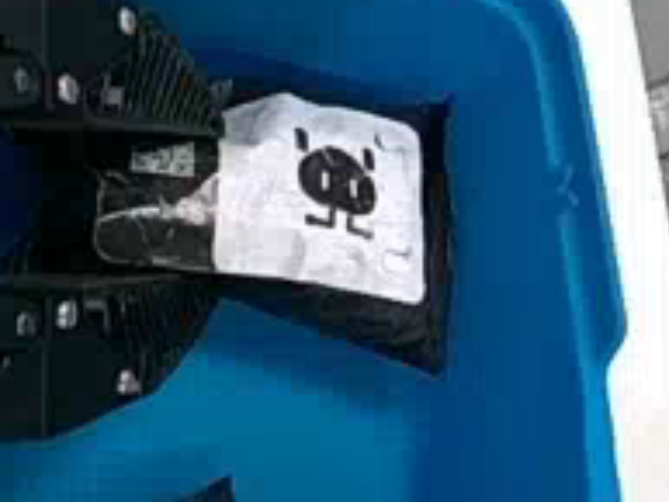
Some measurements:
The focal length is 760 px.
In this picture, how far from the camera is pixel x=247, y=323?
22.5cm
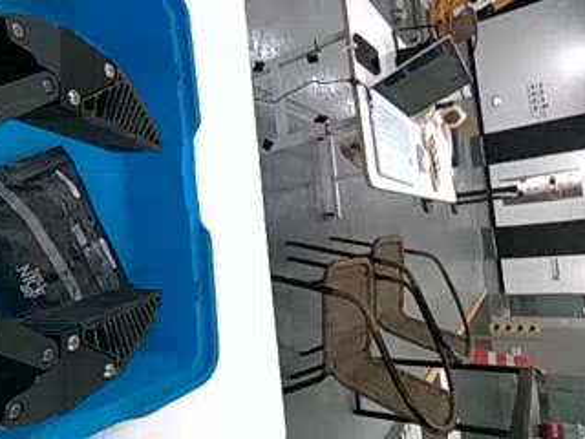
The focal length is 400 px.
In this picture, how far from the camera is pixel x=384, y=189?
110.3cm
